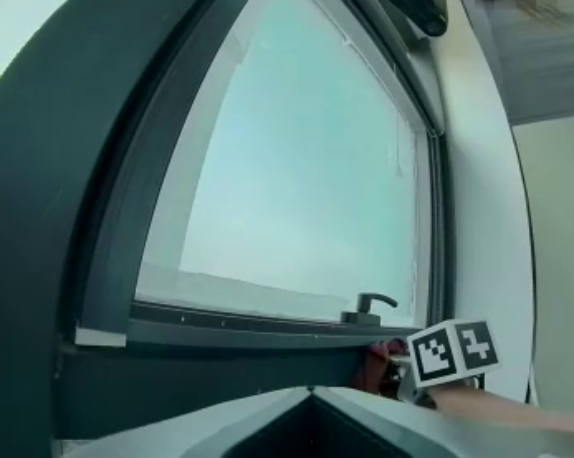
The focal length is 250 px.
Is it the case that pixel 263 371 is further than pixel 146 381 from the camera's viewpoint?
Yes

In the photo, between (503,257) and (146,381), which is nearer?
(146,381)

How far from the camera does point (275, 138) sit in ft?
1.257

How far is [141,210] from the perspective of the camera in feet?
0.534

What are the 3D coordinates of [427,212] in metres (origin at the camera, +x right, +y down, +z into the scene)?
(0.471, -0.067, 0.779)

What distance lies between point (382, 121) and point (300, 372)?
710mm

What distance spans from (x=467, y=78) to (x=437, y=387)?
50.46 inches

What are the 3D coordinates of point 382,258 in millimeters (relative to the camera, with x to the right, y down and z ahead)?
(236, 70, 587)

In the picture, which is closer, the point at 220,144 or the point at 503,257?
the point at 220,144

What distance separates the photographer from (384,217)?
618 millimetres

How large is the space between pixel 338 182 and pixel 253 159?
0.199 metres

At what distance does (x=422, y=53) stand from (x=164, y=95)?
1.439m

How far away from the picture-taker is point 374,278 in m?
0.543

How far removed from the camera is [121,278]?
147 mm

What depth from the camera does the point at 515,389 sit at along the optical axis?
0.474m

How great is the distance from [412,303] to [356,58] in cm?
74.7

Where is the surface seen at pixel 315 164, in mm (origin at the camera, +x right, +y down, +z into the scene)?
(49, -115, 443)

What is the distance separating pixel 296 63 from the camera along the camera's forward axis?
1.467 feet

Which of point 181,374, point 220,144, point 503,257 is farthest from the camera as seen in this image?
point 503,257

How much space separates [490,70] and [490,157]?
0.491 meters

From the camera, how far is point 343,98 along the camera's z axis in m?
0.547

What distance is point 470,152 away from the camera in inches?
32.06

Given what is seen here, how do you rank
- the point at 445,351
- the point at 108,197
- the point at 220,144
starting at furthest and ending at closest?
the point at 220,144 → the point at 445,351 → the point at 108,197
